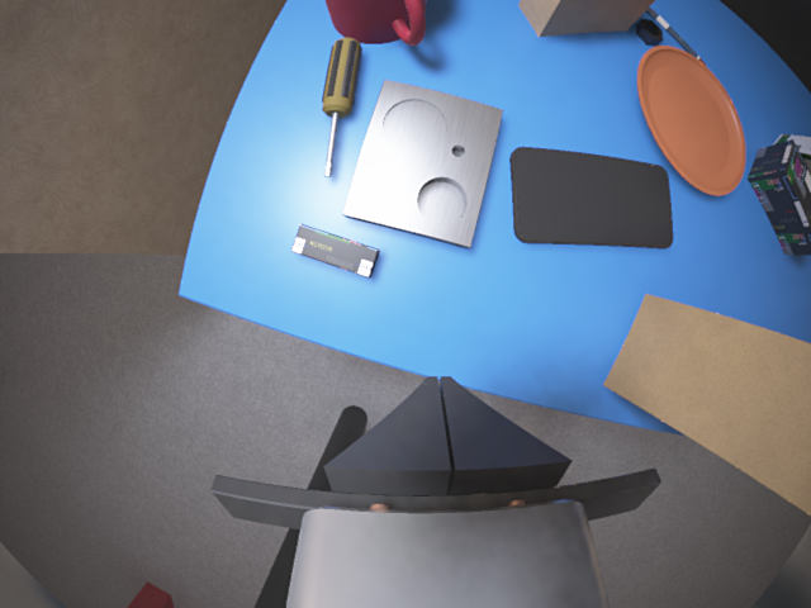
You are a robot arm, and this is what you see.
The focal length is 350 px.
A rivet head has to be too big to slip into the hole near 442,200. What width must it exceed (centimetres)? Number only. 3
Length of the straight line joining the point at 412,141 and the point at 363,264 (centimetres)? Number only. 9
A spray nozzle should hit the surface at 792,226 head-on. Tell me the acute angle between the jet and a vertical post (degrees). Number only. 90
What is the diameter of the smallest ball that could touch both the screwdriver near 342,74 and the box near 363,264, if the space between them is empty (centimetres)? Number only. 4
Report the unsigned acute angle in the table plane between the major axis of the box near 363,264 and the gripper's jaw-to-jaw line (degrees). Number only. 19
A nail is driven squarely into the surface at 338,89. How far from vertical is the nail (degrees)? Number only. 9
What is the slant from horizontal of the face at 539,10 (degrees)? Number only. 90
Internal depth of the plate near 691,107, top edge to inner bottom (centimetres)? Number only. 1
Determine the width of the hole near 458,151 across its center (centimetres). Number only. 1
